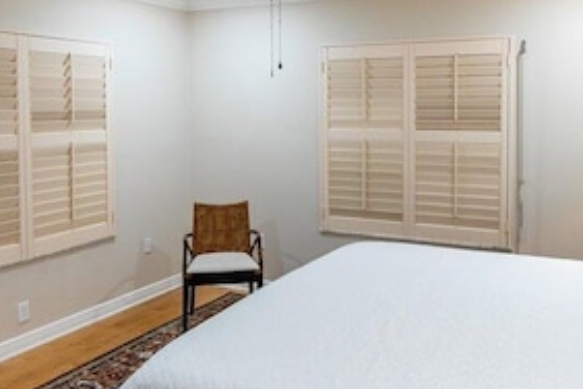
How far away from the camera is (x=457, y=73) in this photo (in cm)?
390

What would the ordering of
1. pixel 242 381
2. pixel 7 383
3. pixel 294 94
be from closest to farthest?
1. pixel 242 381
2. pixel 7 383
3. pixel 294 94

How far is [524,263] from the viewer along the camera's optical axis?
2869mm

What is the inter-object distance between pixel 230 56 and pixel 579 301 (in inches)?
135

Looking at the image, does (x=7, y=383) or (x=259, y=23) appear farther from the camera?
(x=259, y=23)

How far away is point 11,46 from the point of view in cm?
360

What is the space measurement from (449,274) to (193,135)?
305 centimetres

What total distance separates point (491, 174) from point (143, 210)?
2.71 m

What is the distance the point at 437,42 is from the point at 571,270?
1.92m

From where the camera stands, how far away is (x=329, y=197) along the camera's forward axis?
4.56m

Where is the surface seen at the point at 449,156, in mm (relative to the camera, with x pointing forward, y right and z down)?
(4031, 1143, -287)

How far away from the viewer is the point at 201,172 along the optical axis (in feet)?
17.0

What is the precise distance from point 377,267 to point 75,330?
2.44m

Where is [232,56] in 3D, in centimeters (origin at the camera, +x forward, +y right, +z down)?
(483, -49, -119)

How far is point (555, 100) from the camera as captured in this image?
12.0ft

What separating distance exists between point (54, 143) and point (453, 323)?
2937 mm

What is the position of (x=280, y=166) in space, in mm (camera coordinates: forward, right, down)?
(4763, -77, -253)

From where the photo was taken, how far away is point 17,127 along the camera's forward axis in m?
3.70

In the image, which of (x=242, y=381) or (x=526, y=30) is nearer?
(x=242, y=381)

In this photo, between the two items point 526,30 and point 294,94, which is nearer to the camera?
point 526,30

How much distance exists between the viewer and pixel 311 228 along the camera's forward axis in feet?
15.4

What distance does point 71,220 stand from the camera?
4.13 m

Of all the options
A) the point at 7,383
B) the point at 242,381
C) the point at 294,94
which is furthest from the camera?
the point at 294,94
